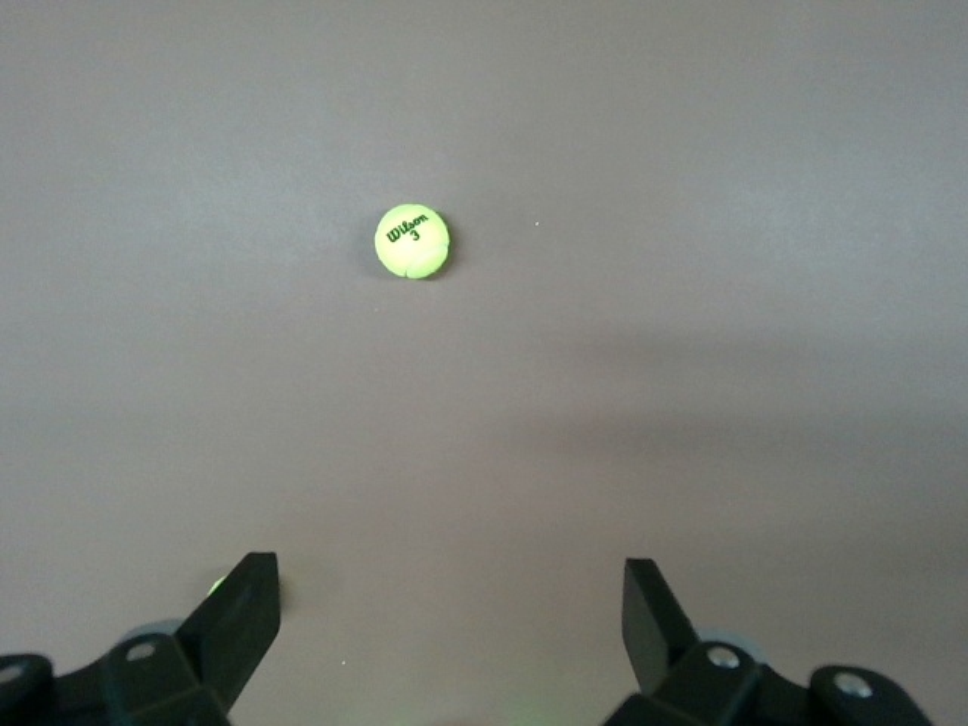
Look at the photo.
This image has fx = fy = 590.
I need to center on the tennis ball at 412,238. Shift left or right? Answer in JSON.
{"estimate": "left"}
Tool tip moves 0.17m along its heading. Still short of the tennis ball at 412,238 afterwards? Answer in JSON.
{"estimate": true}
